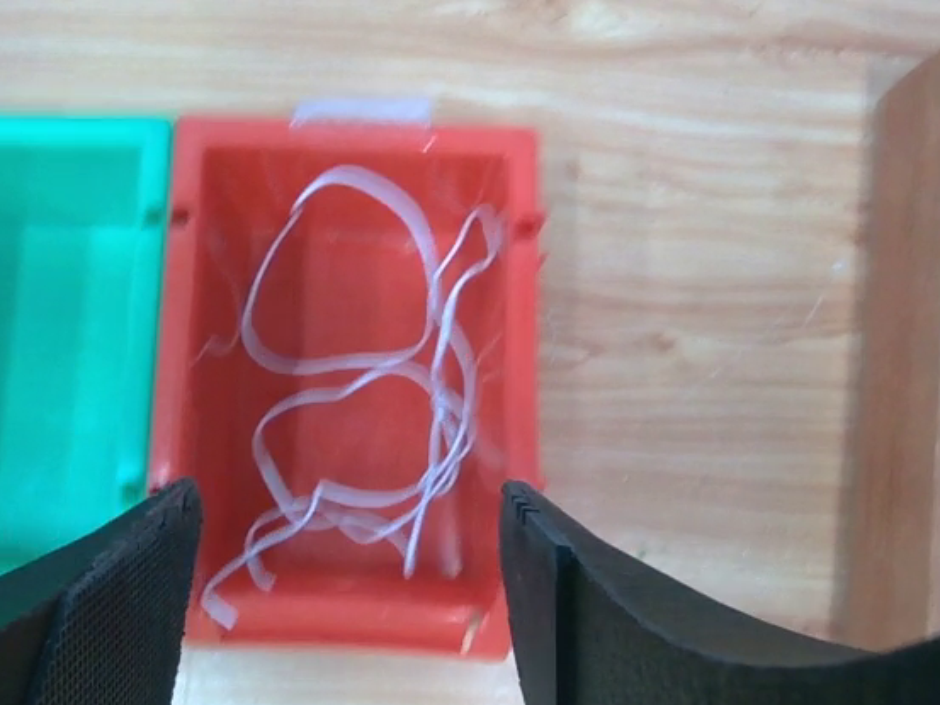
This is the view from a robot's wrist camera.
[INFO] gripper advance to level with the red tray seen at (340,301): 15.1 centimetres
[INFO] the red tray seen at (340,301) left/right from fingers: left 1.2 centimetres
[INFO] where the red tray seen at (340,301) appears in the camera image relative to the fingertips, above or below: above
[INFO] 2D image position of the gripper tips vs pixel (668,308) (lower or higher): lower
